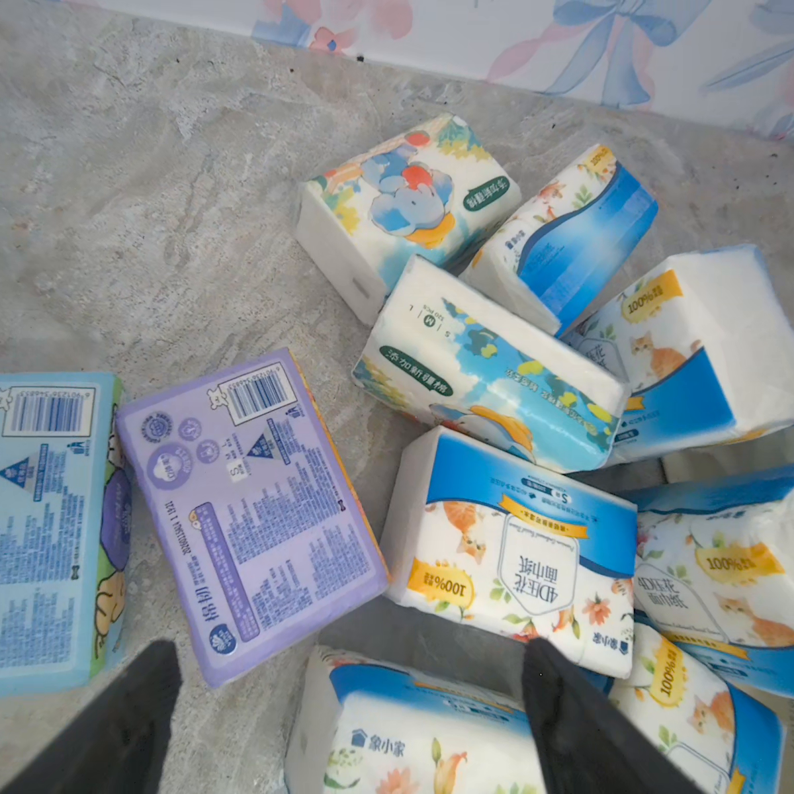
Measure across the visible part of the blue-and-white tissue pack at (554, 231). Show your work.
Actual span ≈ 6.8 cm
Edge pixels: (524, 204), (609, 280)
Apparent span = sqrt((609 - 524)^2 + (280 - 204)^2) = 114 px
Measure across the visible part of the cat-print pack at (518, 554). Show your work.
Actual span ≈ 8.6 cm
Edge pixels: (492, 632), (547, 471)
Apparent span = sqrt((547 - 492)^2 + (632 - 471)^2) = 170 px
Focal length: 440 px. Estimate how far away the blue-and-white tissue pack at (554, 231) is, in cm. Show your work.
Depth = focal length * actual span / apparent span = 440 * 6.8 / 114 = 26.2 cm
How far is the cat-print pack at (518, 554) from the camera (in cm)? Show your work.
Depth = focal length * actual span / apparent span = 440 * 8.6 / 170 = 22.3 cm
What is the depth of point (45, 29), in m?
0.34
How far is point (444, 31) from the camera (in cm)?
41.3
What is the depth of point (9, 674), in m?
0.19
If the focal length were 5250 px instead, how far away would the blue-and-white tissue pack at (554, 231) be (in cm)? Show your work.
Depth = focal length * actual span / apparent span = 5250 * 6.8 / 114 = 313.2 cm
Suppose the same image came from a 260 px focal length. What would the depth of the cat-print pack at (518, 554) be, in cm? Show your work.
Depth = focal length * actual span / apparent span = 260 * 8.6 / 170 = 13.2 cm
